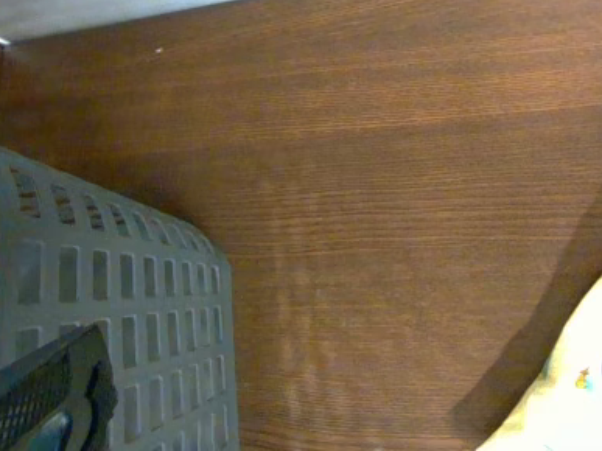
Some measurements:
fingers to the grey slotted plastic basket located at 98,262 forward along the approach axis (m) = 0.159
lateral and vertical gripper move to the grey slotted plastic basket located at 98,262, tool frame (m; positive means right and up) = [-0.147, -0.097]
